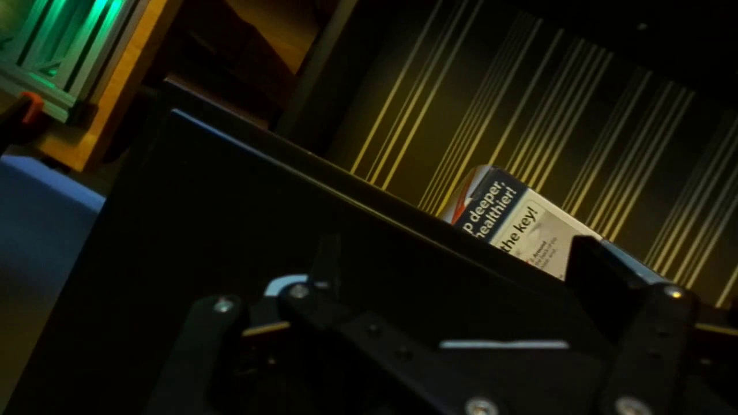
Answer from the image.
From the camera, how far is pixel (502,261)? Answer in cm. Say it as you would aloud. twenty-six centimetres
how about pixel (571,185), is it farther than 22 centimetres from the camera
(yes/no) yes
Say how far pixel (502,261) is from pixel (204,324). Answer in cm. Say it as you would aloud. twenty centimetres
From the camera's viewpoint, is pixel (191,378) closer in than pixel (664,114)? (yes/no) yes
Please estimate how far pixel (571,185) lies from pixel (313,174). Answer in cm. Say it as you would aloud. thirty centimetres
